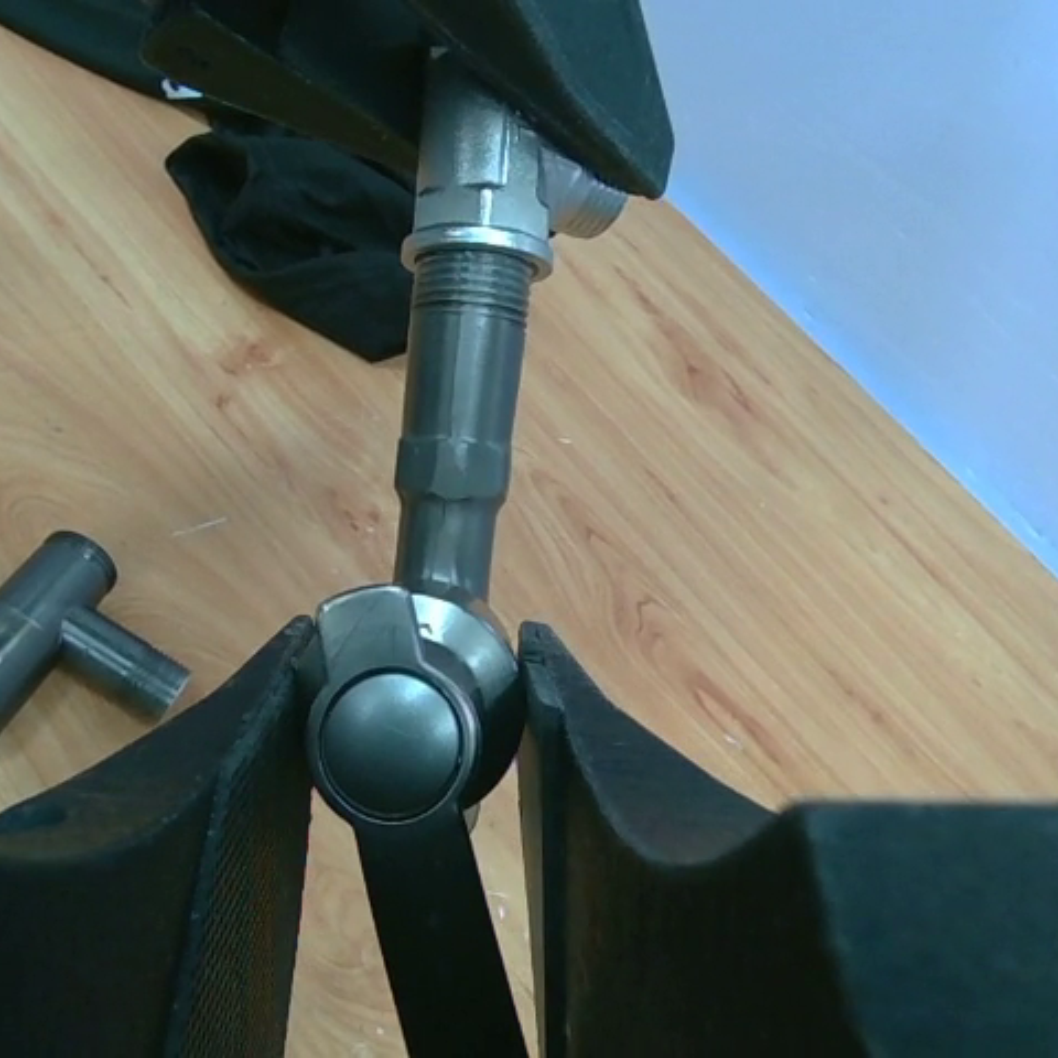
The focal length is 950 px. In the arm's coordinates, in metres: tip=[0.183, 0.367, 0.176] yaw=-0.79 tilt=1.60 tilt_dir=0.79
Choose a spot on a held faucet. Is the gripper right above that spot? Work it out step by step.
Held faucet: at (459, 419)
Going straight down, the gripper lands at: (423, 648)
Error right in the picture ~ -0.004 m
Error up in the picture ~ 0.027 m
Picture right, in the arm's axes = (cos(yaw), sin(yaw)) = (cos(-0.79), sin(-0.79)) = (0.704, -0.710)
Picture up, in the arm's axes = (-sin(yaw), cos(yaw)) = (0.710, 0.704)
Move = error right * picture right + error up * picture up = -0.004 * (0.704, -0.710) + 0.027 * (0.710, 0.704) = (0.016, 0.022) m
Target = tip + move = (0.183, 0.367) + (0.016, 0.022) = (0.199, 0.389) m
Length of the move = sqrt(0.016**2 + 0.022**2) = 0.027 m
Lined up (within 0.02 m)? 0.027 >= 0.02, so no
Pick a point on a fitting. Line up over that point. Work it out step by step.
Fitting: at (488, 188)
Going straight down, the gripper lands at: (423, 648)
Error right in the picture ~ -0.011 m (measured parallel to the ground, though from here the point appears right of the landing spot)
Error up in the picture ~ 0.054 m
Picture right, in the arm's axes = (cos(yaw), sin(yaw)) = (cos(-0.79), sin(-0.79)) = (0.704, -0.710)
Picture up, in the arm's axes = (-sin(yaw), cos(yaw)) = (0.710, 0.704)
Move = error right * picture right + error up * picture up = -0.011 * (0.704, -0.710) + 0.054 * (0.710, 0.704) = (0.031, 0.046) m
Target = tip + move = (0.183, 0.367) + (0.031, 0.046) = (0.214, 0.413) m
Length of the move = sqrt(0.031**2 + 0.046**2) = 0.055 m
Lined up before moving (within 0.02 m)? 0.055 >= 0.02, so no
